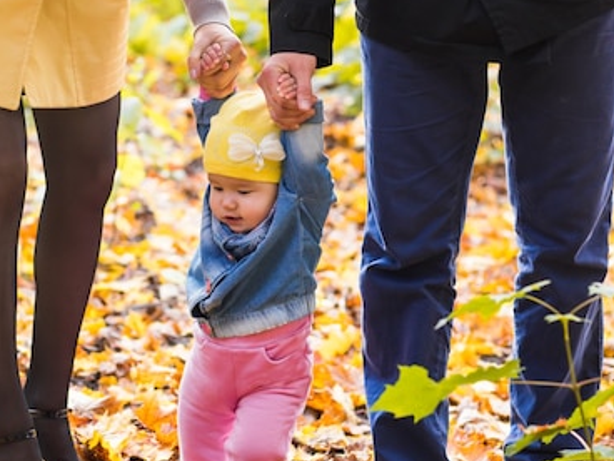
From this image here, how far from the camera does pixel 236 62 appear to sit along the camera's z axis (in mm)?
5137

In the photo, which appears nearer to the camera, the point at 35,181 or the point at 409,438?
the point at 409,438

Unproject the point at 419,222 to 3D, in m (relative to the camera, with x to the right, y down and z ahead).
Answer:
(0.23, -0.02, 4.93)

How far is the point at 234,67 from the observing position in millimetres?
5160

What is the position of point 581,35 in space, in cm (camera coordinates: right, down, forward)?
(53, -37, 475)

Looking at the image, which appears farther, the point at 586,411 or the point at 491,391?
the point at 491,391

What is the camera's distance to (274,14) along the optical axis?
4859 mm

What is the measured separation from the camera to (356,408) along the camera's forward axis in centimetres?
692

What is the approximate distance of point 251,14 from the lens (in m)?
13.3

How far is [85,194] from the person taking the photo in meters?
5.57

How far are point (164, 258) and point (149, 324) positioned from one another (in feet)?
3.85

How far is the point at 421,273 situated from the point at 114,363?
2608mm

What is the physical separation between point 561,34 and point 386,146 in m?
0.45

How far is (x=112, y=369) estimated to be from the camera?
739 centimetres

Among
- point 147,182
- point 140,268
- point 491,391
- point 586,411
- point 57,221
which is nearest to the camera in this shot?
point 586,411

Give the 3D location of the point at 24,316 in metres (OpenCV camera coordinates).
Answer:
(-0.94, 0.29, 8.17)

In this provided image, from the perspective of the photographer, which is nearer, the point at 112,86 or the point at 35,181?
the point at 112,86

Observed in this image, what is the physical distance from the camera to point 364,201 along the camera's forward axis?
10.6m

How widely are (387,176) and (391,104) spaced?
0.49 feet

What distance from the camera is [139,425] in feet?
21.5

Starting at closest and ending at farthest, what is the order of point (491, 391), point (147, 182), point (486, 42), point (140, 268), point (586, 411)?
point (586, 411) → point (486, 42) → point (491, 391) → point (140, 268) → point (147, 182)

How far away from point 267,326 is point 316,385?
1977 millimetres

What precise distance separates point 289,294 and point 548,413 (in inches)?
26.5
